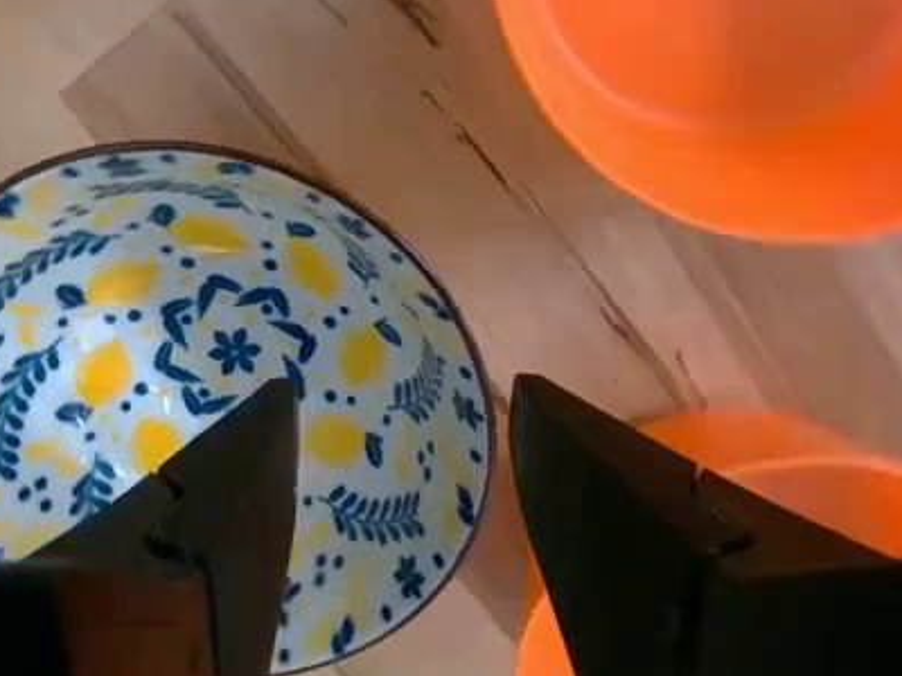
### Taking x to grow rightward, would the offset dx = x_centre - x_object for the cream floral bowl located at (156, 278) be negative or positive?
positive

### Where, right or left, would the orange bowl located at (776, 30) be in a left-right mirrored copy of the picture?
left

